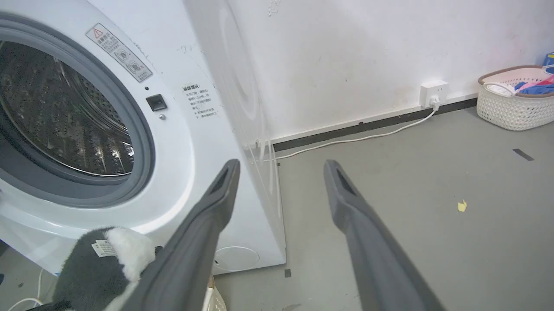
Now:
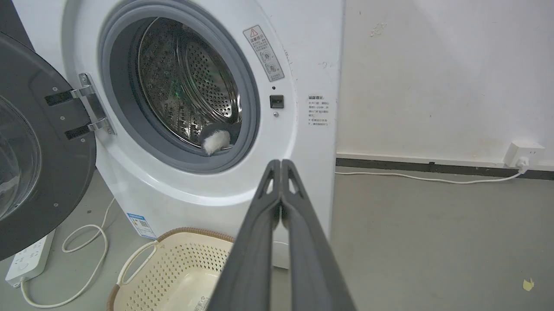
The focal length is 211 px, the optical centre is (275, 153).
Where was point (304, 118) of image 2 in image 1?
[189, 112]
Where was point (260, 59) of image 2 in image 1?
[118, 60]
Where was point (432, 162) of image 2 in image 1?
[361, 122]
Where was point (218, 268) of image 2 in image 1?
hidden
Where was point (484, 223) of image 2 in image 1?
[415, 163]
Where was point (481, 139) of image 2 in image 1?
[395, 89]
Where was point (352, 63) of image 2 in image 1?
[261, 47]
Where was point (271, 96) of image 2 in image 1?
[148, 99]
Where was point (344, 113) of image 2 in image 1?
[269, 98]
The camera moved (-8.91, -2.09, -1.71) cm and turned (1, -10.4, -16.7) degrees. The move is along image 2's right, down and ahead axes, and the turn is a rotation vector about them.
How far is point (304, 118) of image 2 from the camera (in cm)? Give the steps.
Match in image 1: (189, 112)
Lens distortion: small
With the camera's turn undone = (189, 112) rotated by (-1, 10.4, 16.7) degrees = (245, 101)
Parallax in x = 245 - 304 = -59 px
Pixels from centre = 245 - 275 = -30 px
Depth = (focal length × move right - pixels from centre × move ahead) / parallax = (211 × (-8.91) - (-30) × (-1.71)) / (-59) = (-1880.01 - 51.3) / (-59) = -1931.31 / (-59) = 32.7 cm
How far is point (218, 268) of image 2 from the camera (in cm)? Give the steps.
Match in image 1: hidden, so can't triangulate
Depth by eye ≈ 58.0 cm
